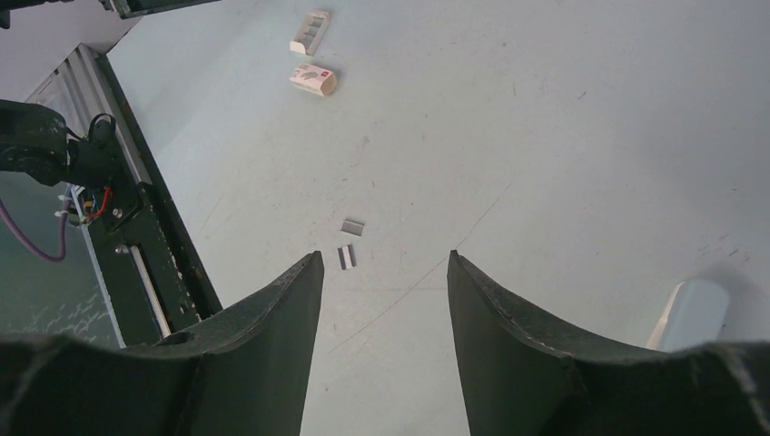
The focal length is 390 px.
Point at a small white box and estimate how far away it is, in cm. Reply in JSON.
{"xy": [313, 79], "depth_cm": 48.5}
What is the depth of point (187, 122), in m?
0.580
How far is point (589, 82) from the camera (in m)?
0.389
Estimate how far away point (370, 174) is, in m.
0.452
